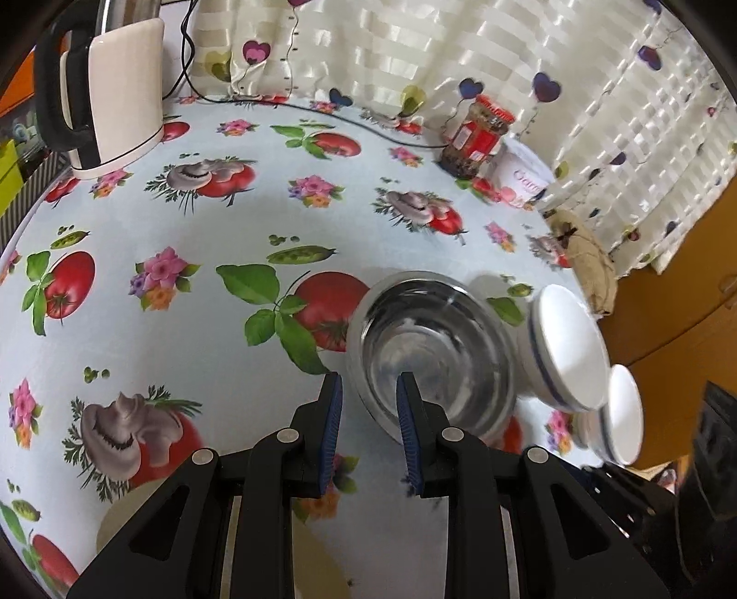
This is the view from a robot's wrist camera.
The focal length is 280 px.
What distance separates the surface at 521,396 from the surface at 379,318? [m]
0.151 m

What's the distance from my viewpoint to the surface at 455,206? [m]
0.338 m

So how far away from us is the surface at 342,198 in this picture? [m]
0.273 m

What is the depth value of the surface at 188,116? [m]
0.283 m

What's the distance from my viewpoint to the surface at 225,232? [m]
0.210 m

nearer the camera? the surface at 533,159 or the surface at 379,318
The surface at 379,318

How far off is the surface at 521,396 from whoever took this picture? [m]
0.218 m

Estimate the real-world distance between the surface at 533,159 and the surface at 188,116. [m]
0.555 m

